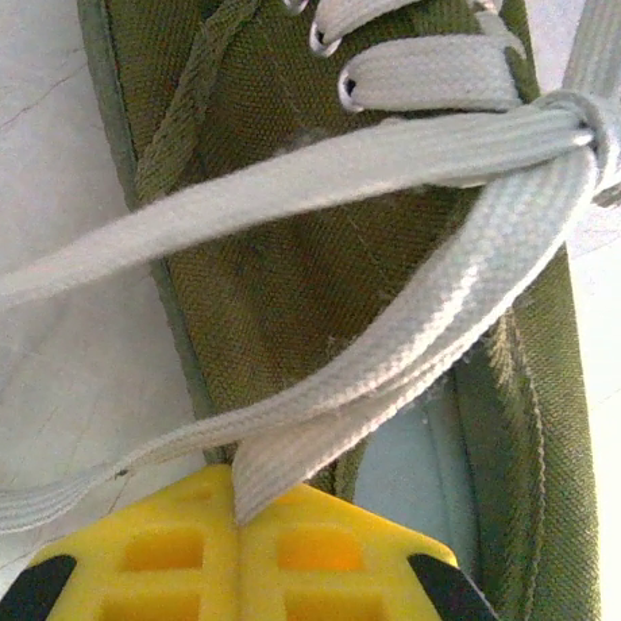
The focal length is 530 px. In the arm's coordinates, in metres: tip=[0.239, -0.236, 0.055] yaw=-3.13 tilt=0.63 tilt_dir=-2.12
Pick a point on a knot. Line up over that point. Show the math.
Knot: at (609, 122)
Going straight down, the gripper lands at: (186, 456)
Gap right in the picture ≈ 0.024 m
Gap up in the picture ≈ 0.052 m
Picture right, in the arm's axes = (cos(yaw), sin(yaw)) = (cos(-3.13), sin(-3.13)) = (-1.000, -0.012)
Picture up, in the arm's axes = (-sin(yaw), cos(yaw)) = (0.012, -1.000)
Move = gap right * picture right + gap up * picture up = 0.024 * (-1.000, -0.012) + 0.052 * (0.012, -1.000) = (-0.023, -0.052) m
Target = tip + move = (0.239, -0.236) + (-0.023, -0.052) = (0.216, -0.288) m
Length of the move = sqrt((-0.023)^2 + (-0.052)^2) = 0.057 m
Lined up to begin with (within 0.02 m)? 0.057 >= 0.02, so no
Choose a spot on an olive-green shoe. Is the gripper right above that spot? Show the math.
Olive-green shoe: at (285, 284)
Going straight down, the gripper lands at: (186, 456)
Gap right in the picture ≈ 0.013 m
Gap up in the picture ≈ 0.039 m
Picture right, in the arm's axes = (cos(yaw), sin(yaw)) = (cos(-3.13), sin(-3.13)) = (-1.000, -0.012)
Picture up, in the arm's axes = (-sin(yaw), cos(yaw)) = (0.012, -1.000)
Move = gap right * picture right + gap up * picture up = 0.013 * (-1.000, -0.012) + 0.039 * (0.012, -1.000) = (-0.013, -0.039) m
Target = tip + move = (0.239, -0.236) + (-0.013, -0.039) = (0.226, -0.275) m
Length of the move = sqrt((-0.013)^2 + (-0.039)^2) = 0.041 m
Lined up (within 0.02 m)? 0.041 >= 0.02, so no
